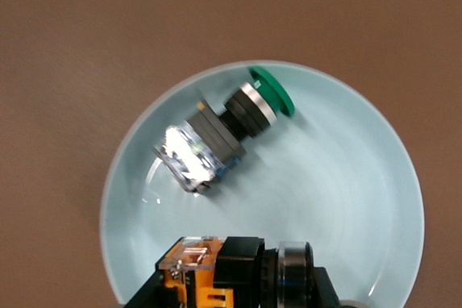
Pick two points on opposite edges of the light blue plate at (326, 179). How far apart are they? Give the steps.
True size ≈ 18.3 cm
Edge pixels: (109, 175), (421, 199)
Size in pixels = √((421 − 109)² + (199 − 175)²) = 313 px
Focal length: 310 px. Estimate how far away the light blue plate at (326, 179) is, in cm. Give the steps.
Depth = focal length × true size / size in pixels = 310 × 18.3 / 313 = 18.1 cm
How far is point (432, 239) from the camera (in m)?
0.19
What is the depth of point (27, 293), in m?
0.19
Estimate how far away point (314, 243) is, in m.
0.19
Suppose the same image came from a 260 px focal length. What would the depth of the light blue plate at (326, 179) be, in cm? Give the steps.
Depth = focal length × true size / size in pixels = 260 × 18.3 / 313 = 15.2 cm
